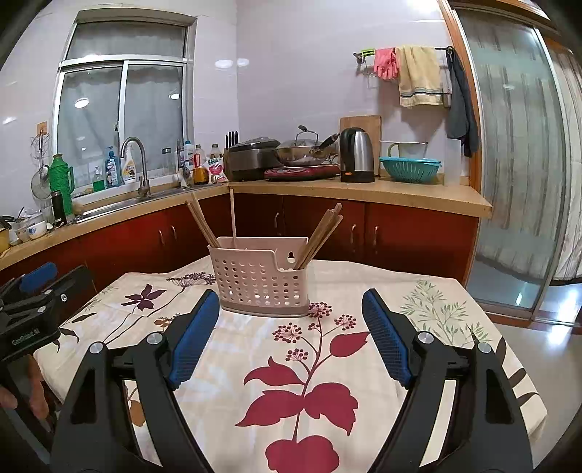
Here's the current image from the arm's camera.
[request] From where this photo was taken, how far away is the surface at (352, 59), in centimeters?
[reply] 100.7 cm
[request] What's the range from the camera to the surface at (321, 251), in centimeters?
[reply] 86.1 cm
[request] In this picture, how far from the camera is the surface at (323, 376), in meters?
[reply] 0.281 m
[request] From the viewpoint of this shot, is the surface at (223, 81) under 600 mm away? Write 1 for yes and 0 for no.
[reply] 0
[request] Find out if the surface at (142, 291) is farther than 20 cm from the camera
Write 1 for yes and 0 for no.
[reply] 1
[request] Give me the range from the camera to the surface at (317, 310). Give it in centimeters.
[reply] 43.5 cm
